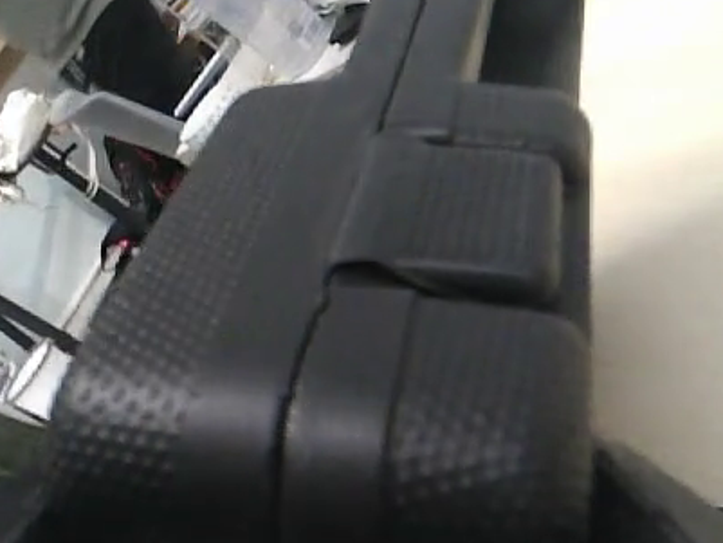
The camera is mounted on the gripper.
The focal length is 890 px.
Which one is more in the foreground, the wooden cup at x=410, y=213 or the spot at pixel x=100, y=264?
No wooden cup visible
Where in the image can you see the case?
x=451, y=248
